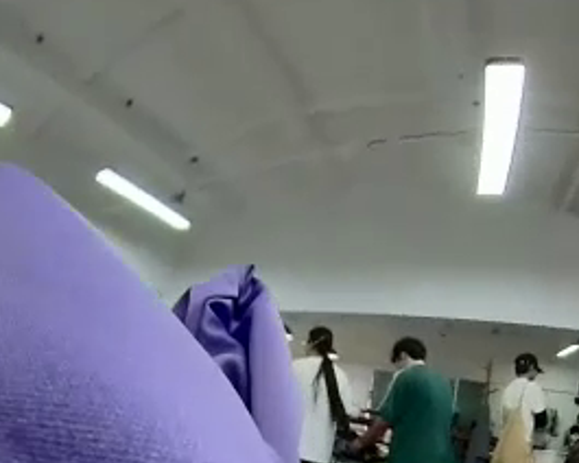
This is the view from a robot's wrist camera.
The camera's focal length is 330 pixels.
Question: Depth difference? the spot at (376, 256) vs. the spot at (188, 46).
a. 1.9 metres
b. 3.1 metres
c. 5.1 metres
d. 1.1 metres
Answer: d

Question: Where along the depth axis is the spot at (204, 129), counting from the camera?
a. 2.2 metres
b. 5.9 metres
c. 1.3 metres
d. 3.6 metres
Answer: d

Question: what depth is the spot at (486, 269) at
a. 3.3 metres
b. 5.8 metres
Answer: a

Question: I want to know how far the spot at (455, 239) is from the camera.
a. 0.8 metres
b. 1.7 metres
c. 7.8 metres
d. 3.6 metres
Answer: d

